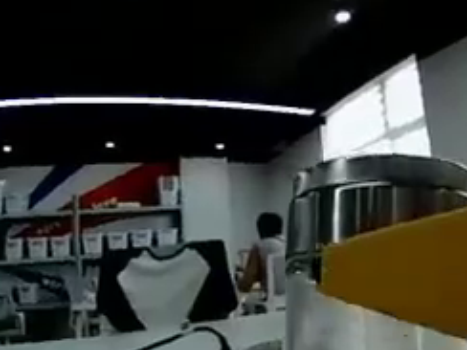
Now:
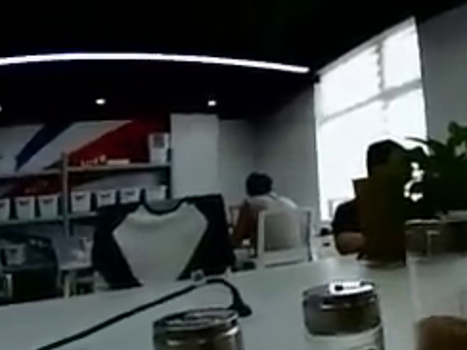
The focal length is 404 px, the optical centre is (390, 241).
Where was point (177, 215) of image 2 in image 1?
[179, 260]
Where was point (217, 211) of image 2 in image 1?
[219, 257]
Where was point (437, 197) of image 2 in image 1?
hidden
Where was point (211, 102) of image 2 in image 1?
[219, 145]
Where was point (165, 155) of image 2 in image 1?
[175, 199]
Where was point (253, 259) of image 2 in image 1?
[264, 302]
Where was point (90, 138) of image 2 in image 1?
[102, 181]
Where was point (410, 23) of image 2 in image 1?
[411, 62]
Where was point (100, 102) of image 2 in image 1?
[110, 145]
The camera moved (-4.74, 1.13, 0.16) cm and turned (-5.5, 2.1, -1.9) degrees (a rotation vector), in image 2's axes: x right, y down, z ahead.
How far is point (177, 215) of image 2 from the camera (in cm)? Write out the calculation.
Match in image 1: (179, 260)
Lens distortion: too large to triangulate
Estimated depth ≈ 112.5 cm
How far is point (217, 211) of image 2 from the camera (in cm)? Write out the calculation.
Match in image 1: (219, 257)
Lens distortion: too large to triangulate
Estimated depth ≈ 115.4 cm
